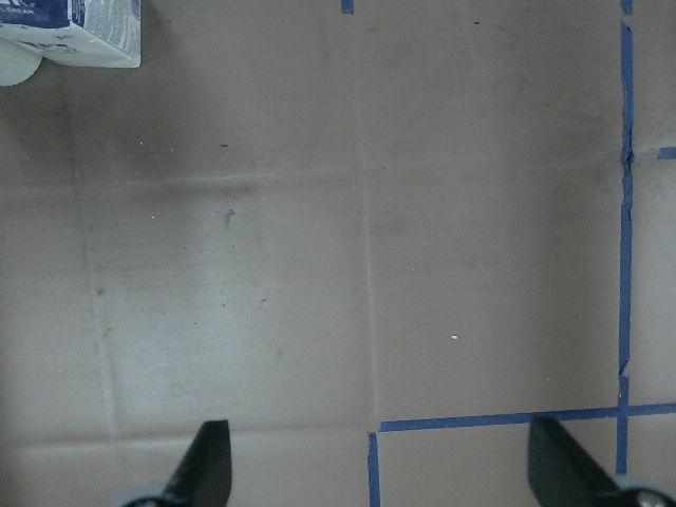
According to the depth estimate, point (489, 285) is 44.1 cm from the camera.
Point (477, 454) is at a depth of 46.5 cm.
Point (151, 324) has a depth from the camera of 44.8 cm.
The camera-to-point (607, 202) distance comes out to 43.1 cm.
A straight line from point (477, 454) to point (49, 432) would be 40.7 cm long.
